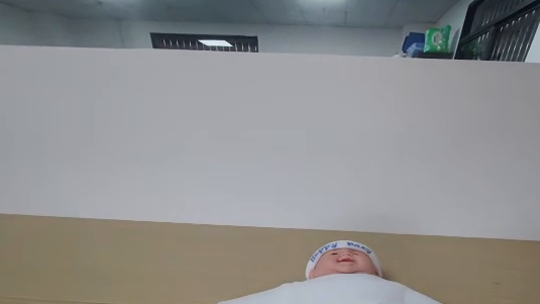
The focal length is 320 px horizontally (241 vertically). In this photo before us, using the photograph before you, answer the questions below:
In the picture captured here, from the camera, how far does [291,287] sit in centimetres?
41.3

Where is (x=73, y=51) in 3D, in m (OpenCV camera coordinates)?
(-0.418, -0.261, 0.910)

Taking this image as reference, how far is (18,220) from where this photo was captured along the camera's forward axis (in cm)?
100.5

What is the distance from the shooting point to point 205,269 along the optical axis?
2.962 feet

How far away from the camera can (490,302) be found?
45.7 centimetres

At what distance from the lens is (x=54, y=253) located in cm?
99.6

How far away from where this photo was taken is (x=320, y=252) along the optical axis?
47.9 centimetres

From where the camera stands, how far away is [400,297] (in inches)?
14.33

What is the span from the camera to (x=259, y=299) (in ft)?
1.328

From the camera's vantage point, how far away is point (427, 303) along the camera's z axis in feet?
1.150
